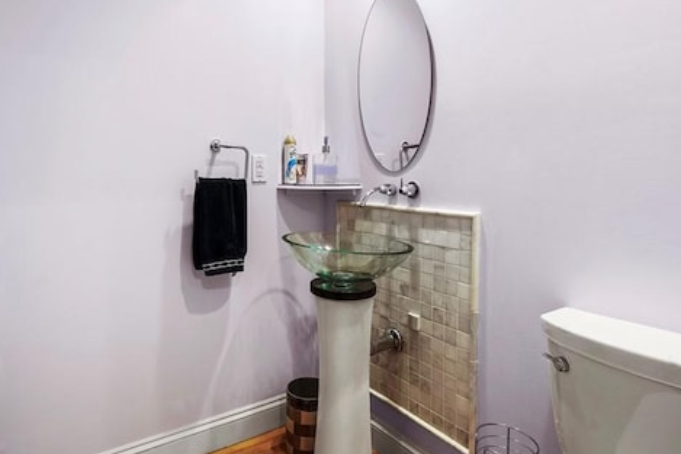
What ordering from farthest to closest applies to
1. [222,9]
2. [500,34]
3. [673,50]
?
[222,9], [500,34], [673,50]

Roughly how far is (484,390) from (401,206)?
28.1 inches

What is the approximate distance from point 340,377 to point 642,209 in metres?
1.01

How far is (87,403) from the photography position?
1510 millimetres

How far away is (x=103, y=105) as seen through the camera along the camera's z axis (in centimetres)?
145

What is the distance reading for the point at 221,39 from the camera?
5.65 ft

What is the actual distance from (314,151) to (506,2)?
39.5 inches

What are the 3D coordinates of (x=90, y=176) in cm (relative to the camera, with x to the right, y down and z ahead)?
(-89, -18, 144)

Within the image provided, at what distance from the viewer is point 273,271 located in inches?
78.3

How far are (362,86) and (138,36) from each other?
3.07ft

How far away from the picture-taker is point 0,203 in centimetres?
128

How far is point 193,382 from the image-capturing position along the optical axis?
178cm

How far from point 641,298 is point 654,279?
0.06 metres

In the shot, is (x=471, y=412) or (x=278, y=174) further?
(x=278, y=174)

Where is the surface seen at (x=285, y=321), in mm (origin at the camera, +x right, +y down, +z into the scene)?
(-271, 448, 2056)

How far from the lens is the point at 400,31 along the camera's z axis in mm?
1708

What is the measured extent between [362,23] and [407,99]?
18.1 inches

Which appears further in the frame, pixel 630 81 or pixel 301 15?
pixel 301 15

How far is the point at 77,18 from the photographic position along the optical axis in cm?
137

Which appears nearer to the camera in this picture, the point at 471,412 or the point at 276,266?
the point at 471,412

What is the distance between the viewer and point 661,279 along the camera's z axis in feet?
3.71

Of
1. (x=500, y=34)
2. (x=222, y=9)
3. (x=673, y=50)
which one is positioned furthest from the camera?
(x=222, y=9)

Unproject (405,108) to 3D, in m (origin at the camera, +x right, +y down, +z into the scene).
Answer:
(0.25, -0.47, 1.72)
